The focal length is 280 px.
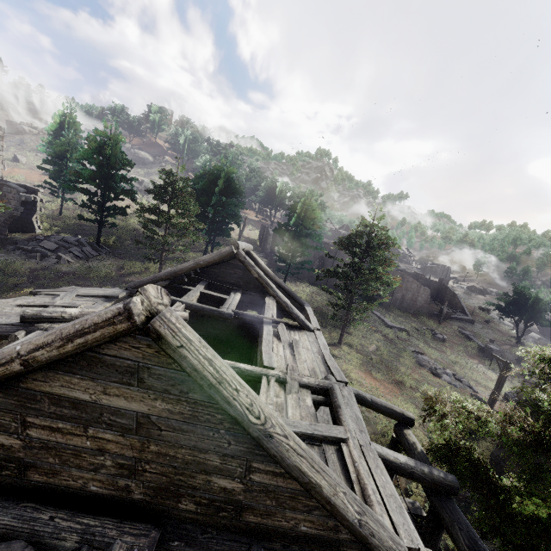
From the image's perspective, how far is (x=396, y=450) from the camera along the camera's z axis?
899 cm

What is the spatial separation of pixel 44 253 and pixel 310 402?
24.6 metres

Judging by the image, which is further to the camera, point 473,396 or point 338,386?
point 473,396

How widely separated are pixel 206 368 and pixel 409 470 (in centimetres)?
610

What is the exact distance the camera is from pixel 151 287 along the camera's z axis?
3.62 meters

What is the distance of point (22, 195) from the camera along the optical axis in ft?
74.7

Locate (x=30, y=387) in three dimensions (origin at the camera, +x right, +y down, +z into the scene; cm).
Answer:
(-309, 142, 348)

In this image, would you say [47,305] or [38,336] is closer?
[38,336]

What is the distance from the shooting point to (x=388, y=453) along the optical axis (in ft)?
21.4

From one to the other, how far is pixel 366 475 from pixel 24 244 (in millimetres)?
28873

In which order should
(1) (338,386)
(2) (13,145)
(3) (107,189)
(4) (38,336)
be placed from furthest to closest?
(2) (13,145) → (3) (107,189) → (1) (338,386) → (4) (38,336)

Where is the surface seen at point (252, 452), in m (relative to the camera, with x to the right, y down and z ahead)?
(-0.31, 2.37, 3.69)

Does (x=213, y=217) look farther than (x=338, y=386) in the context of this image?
Yes

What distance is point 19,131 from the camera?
79.2 metres

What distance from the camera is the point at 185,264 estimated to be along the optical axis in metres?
12.4

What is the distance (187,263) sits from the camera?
12438 mm

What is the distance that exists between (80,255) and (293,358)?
22150 millimetres

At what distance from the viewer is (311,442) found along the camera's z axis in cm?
638

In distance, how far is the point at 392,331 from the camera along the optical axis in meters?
32.2

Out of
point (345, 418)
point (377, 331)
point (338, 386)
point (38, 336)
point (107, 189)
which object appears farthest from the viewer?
point (377, 331)

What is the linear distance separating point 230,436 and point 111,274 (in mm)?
22594

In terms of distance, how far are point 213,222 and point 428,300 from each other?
117 feet

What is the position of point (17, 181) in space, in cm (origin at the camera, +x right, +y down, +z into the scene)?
(-3875, -1417, 4141)
